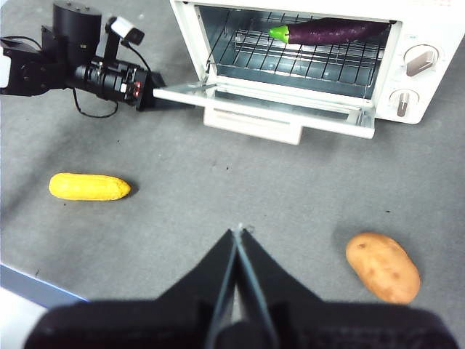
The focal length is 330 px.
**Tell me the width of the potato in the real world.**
6.2 cm.

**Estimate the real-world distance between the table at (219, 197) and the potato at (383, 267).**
25.0 cm.

